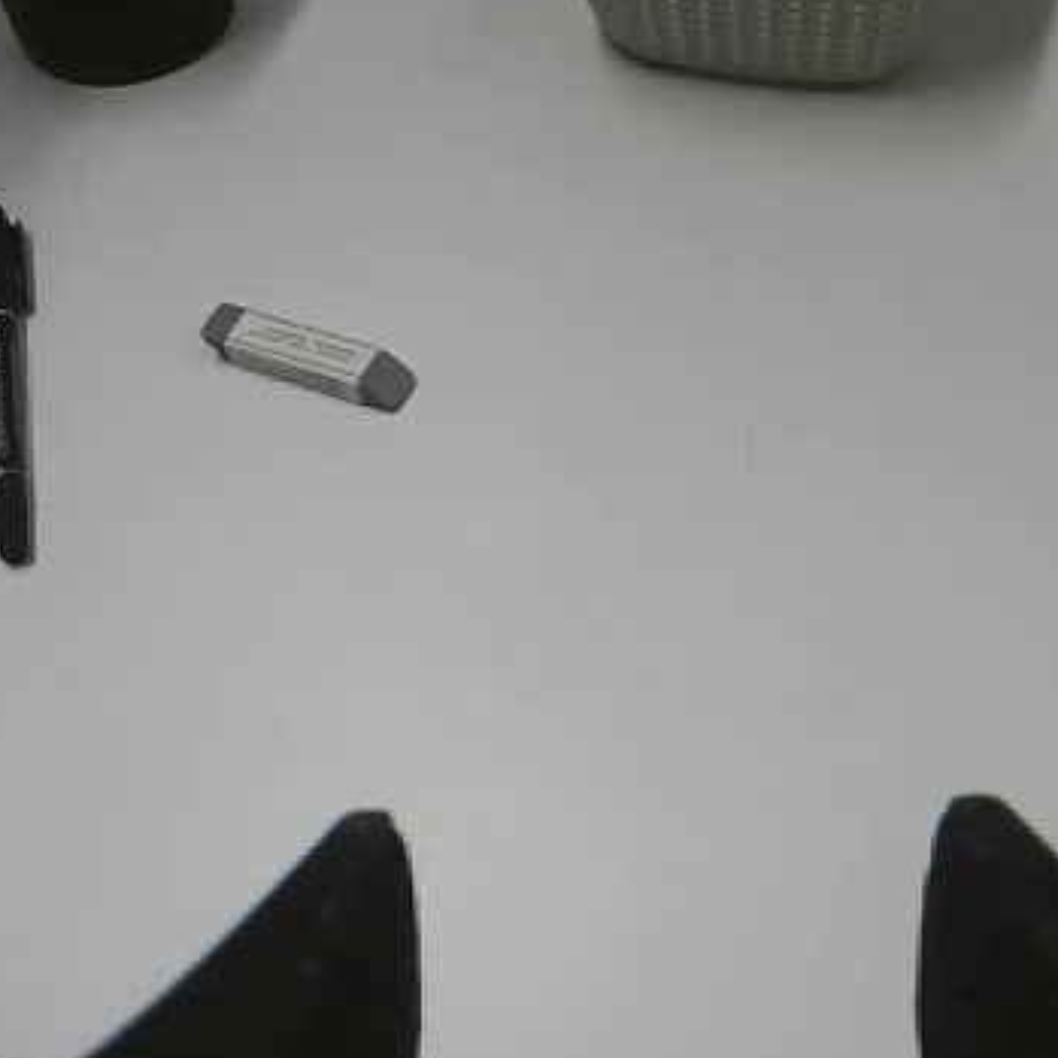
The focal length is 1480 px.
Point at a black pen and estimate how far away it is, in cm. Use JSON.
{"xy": [1, 241], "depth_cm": 47.3}
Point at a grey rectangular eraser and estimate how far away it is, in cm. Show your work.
Pixel: (338, 365)
Endpoints: (208, 324), (413, 390)
Size in pixels = sqrt((413 - 208)^2 + (390 - 324)^2) = 215 px
Physical size ≈ 6.6 cm
Depth = focal length * physical size / size in pixels = 1480 * 6.6 / 215 = 45.4 cm
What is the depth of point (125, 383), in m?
0.456
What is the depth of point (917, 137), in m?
0.508
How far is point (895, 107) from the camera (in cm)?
51.6
